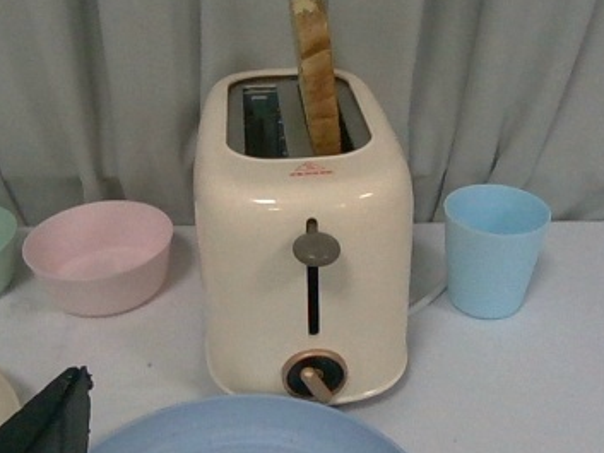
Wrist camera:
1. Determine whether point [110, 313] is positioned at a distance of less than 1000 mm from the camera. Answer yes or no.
yes
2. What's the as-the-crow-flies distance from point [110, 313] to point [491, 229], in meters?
0.304 m
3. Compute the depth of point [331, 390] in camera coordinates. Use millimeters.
408 mm
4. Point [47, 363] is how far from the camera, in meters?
0.479 m
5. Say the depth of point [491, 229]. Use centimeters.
53.8 cm
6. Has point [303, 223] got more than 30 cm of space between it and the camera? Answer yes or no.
yes
